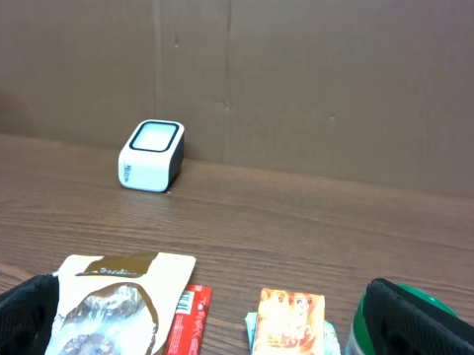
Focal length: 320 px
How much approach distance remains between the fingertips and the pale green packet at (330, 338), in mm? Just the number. 93
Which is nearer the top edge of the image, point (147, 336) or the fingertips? the fingertips
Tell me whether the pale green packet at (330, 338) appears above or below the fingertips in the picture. below
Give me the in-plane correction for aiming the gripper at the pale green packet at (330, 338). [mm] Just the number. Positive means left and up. [-87, -136]
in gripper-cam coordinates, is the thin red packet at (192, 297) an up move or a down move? down
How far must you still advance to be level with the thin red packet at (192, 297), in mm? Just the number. 166
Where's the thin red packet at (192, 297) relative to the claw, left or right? left
